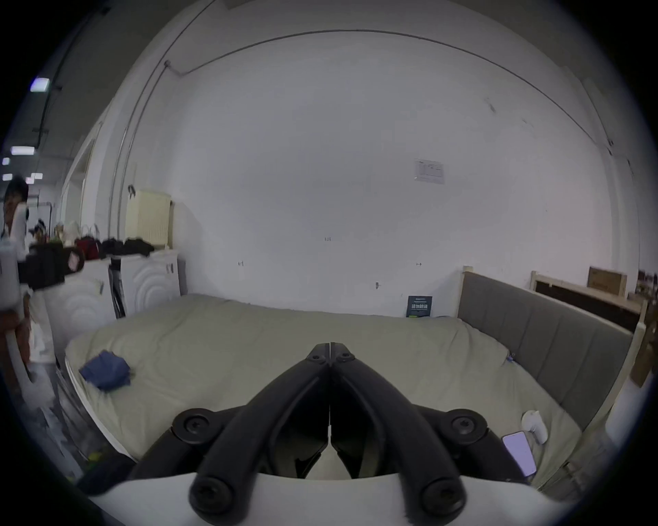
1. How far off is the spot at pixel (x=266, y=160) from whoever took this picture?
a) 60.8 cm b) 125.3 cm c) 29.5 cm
b
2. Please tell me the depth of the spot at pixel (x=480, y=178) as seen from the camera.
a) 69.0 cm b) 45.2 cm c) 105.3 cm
c
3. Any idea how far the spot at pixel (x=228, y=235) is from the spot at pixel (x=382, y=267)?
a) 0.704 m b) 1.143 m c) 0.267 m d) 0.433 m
b
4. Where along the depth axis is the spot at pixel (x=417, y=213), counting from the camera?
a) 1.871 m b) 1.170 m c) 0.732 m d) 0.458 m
b
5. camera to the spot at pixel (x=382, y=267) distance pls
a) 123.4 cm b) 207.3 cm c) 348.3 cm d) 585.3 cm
a
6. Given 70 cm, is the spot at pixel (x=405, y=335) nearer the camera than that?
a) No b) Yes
a
